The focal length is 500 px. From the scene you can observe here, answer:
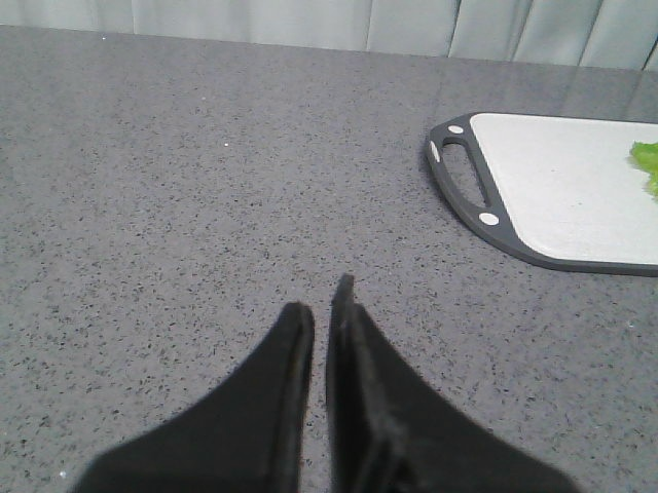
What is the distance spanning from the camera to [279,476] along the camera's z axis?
0.063 m

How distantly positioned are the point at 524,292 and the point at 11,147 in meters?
0.443

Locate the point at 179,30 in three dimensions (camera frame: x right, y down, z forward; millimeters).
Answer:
(-205, -263, 690)

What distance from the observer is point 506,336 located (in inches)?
12.58

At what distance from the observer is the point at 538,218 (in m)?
0.410

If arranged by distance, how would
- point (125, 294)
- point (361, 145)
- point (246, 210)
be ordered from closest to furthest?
1. point (125, 294)
2. point (246, 210)
3. point (361, 145)

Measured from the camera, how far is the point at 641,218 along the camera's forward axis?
1.378 feet

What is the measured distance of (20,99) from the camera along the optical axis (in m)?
0.523

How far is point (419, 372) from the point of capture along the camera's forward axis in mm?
294

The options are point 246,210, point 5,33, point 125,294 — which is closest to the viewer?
point 125,294

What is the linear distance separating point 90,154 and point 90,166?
0.020m

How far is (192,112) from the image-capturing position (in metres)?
0.527

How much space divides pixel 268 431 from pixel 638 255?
39.7 centimetres

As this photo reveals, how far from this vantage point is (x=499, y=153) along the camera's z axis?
490mm

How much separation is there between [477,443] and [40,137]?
1.649 feet

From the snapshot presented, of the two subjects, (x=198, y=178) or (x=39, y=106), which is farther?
(x=39, y=106)

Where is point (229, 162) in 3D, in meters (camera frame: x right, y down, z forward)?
(-0.091, -0.055, 0.456)

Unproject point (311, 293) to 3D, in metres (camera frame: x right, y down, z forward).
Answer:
(-0.013, 0.047, 0.337)

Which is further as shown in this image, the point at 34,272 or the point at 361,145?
the point at 361,145

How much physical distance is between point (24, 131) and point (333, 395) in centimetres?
48.0

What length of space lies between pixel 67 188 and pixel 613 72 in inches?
27.30

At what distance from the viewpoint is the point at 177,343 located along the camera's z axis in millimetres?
298

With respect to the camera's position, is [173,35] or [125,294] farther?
[173,35]
